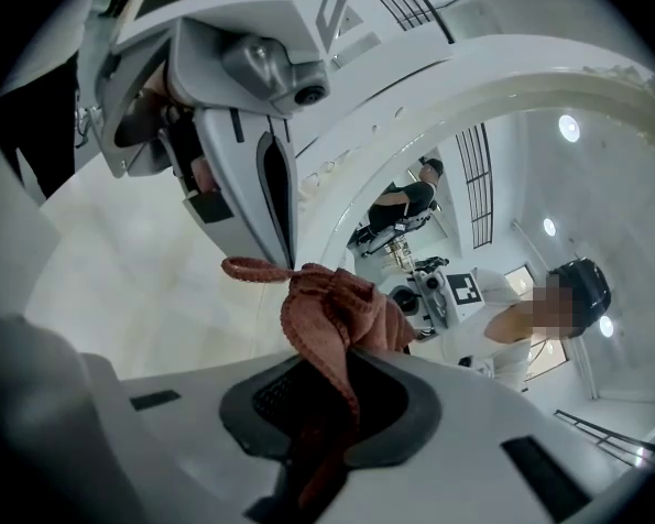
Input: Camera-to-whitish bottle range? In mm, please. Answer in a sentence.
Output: I can't answer that: there isn't a whitish bottle in the photo.
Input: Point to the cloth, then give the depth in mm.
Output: (337, 309), 100 millimeters
